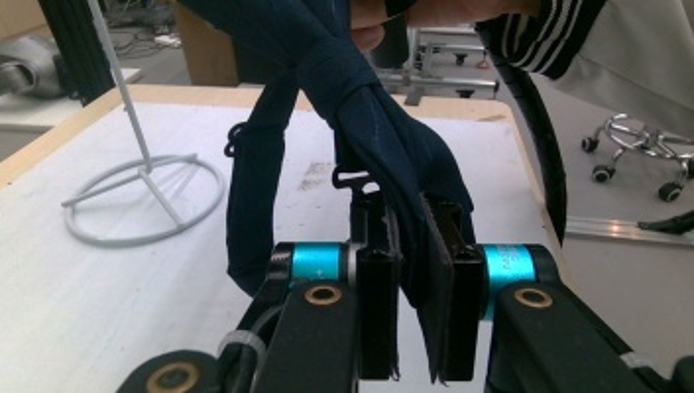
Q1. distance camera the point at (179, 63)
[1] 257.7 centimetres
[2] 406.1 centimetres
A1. 1

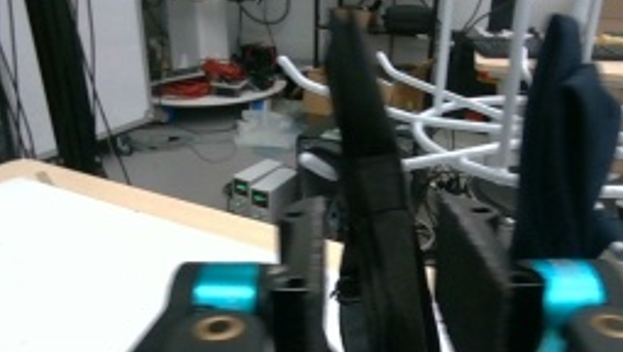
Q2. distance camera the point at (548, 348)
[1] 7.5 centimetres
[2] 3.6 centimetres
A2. 1

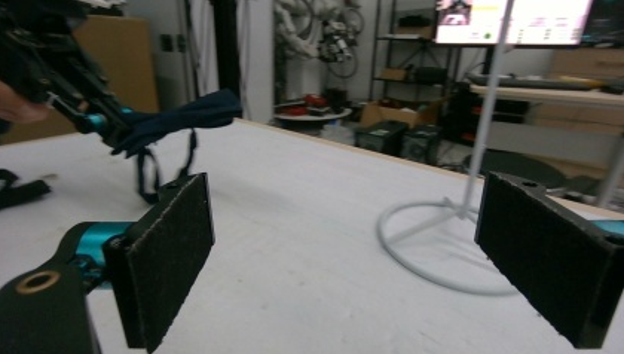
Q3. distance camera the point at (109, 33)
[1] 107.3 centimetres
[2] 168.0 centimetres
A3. 2

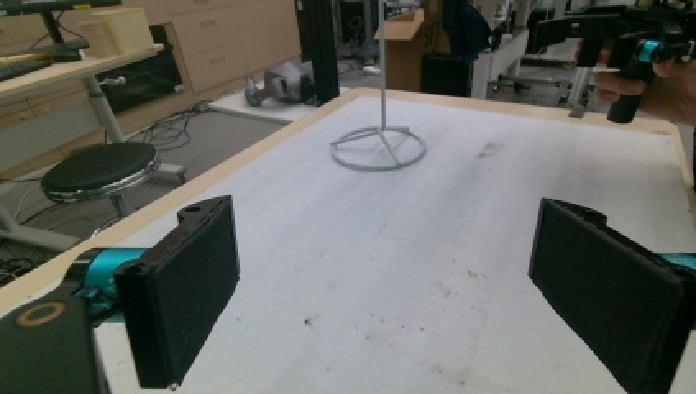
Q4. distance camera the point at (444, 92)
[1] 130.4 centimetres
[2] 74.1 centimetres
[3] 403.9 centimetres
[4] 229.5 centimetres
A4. 4

